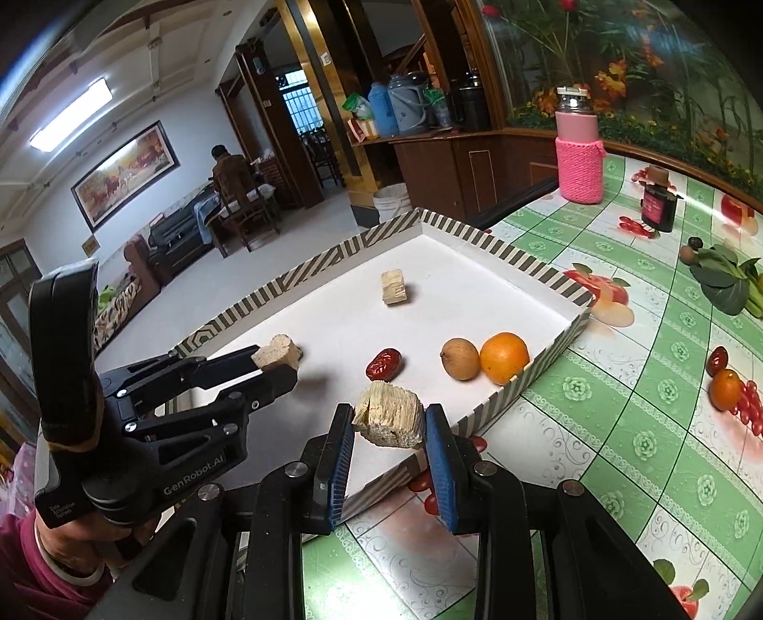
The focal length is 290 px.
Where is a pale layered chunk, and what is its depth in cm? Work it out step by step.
Pixel: (388, 415)
Edges: (354, 411), (423, 417)
Span in the image = √((423 − 354)² + (417 − 411)²) = 69 px
True span ≈ 2.8 cm
Distance = focal length × true span ÷ span in the image = 290 × 2.8 ÷ 69 = 11.8 cm
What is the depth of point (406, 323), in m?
0.251
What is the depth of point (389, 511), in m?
0.156
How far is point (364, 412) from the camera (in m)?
0.114
